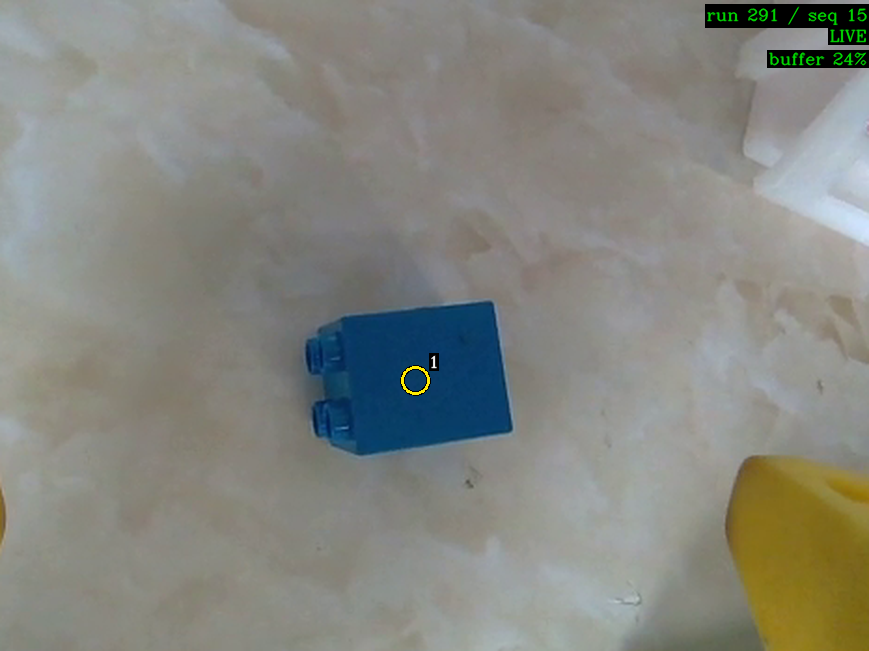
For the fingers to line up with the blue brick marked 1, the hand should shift one centimetre right.
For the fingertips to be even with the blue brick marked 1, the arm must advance seven centimetres.
